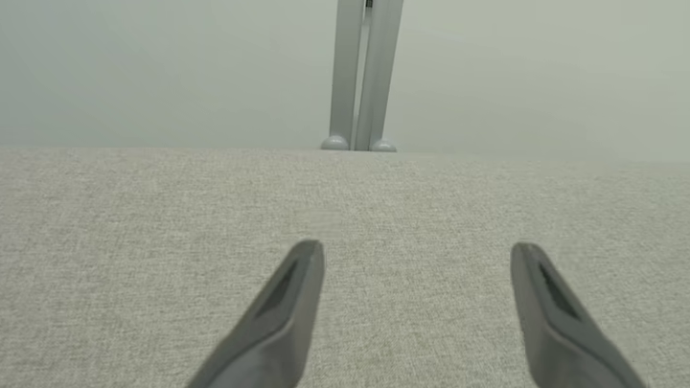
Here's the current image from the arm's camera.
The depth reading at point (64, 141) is 25.1 inches.
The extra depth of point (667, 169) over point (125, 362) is 9.6 inches.
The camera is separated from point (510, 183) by 13.6 inches.
